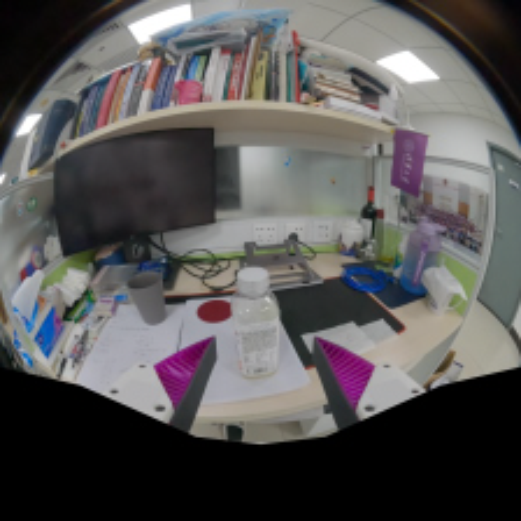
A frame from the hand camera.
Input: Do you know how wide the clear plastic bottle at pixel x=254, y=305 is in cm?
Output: 5.1 cm.
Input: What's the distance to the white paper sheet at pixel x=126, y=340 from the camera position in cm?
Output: 34.0 cm.
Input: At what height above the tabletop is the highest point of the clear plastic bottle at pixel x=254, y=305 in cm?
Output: 18.6 cm.
